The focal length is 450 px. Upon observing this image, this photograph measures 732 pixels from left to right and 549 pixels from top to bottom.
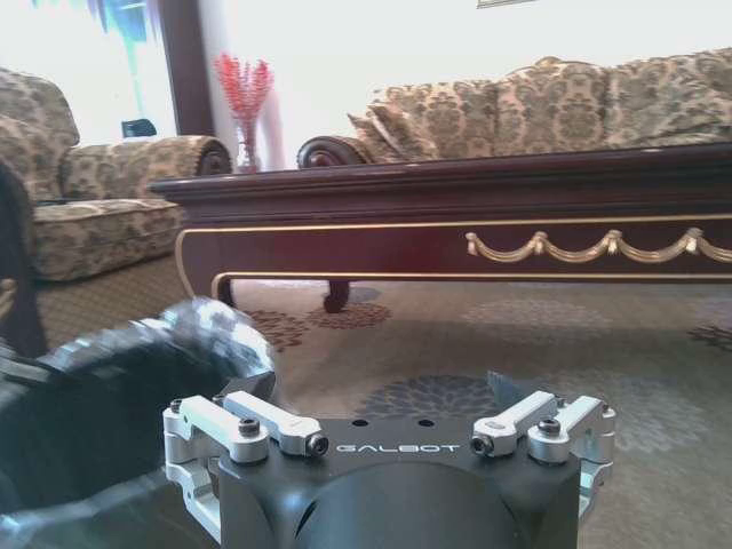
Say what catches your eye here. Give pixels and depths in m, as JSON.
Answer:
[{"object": "bin", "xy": [104, 388], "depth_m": 0.390}]

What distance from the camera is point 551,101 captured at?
7.258ft

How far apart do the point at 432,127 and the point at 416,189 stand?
175.1 centimetres

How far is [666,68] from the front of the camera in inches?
80.21

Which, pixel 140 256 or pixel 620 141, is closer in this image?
pixel 140 256

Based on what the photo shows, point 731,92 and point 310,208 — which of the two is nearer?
point 310,208

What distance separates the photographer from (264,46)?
2.844 meters

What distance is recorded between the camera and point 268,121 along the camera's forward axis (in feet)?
9.691

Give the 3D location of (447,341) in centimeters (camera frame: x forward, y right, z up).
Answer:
(130.2, 25.3, -18.4)

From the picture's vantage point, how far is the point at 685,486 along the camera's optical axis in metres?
0.675

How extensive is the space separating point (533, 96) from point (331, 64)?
1.243m

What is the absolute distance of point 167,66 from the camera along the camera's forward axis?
8.713 ft

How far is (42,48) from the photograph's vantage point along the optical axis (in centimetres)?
299.1

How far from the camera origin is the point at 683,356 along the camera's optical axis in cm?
109.8

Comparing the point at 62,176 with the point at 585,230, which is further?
the point at 62,176

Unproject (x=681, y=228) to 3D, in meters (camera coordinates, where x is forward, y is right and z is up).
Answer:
(0.665, 0.482, 0.075)

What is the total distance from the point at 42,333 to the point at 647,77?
2565 millimetres

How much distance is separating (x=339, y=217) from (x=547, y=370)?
648 millimetres
